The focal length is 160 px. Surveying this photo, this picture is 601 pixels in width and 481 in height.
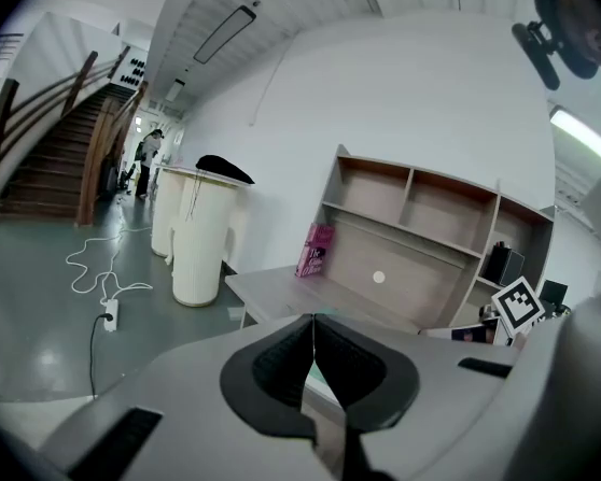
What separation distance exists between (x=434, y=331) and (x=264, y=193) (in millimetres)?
1112

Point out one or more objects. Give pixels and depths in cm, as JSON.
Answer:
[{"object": "pink book", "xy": [317, 250], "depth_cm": 71.6}]

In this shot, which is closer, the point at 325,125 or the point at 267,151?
the point at 325,125

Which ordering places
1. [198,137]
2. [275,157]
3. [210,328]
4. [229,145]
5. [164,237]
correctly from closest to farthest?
[210,328] → [275,157] → [164,237] → [229,145] → [198,137]

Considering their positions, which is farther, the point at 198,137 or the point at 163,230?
the point at 198,137

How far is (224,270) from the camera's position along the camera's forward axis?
1.356 metres

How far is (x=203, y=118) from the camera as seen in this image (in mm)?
2133

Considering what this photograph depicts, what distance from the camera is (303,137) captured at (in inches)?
35.57

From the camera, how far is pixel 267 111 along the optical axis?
112.6 cm

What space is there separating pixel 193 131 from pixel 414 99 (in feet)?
11.115

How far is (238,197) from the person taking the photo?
1.278m

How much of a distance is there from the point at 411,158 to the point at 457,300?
0.587 meters

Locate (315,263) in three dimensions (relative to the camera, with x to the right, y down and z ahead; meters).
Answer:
(0.067, 0.105, 0.747)

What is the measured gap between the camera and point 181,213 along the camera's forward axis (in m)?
0.733

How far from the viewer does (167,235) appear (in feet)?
3.715

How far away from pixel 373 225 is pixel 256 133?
1185 millimetres

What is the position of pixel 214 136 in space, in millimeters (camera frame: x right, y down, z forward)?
(-1072, -1276, 1688)

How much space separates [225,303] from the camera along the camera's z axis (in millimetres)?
976
